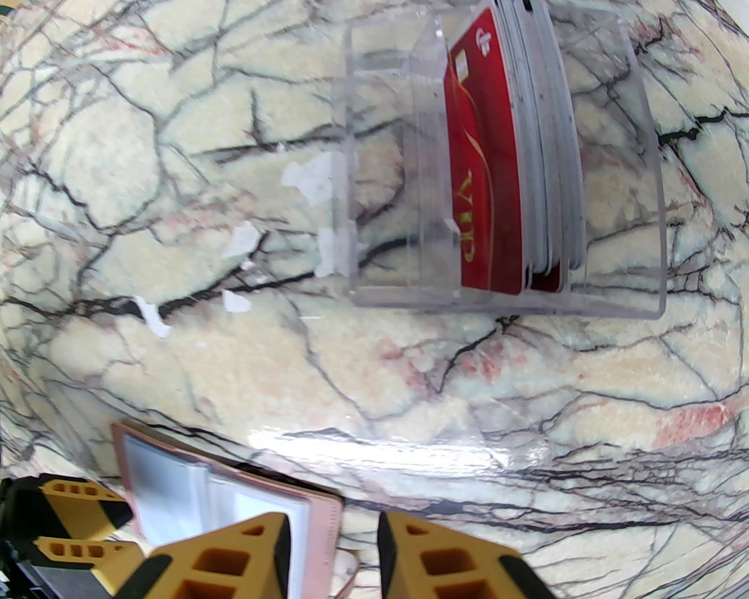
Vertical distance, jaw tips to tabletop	8.6 centimeters
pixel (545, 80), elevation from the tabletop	6.8 centimeters
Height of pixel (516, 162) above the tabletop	6.9 centimeters
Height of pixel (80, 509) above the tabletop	5.3 centimeters
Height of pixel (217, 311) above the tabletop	0.0 centimeters
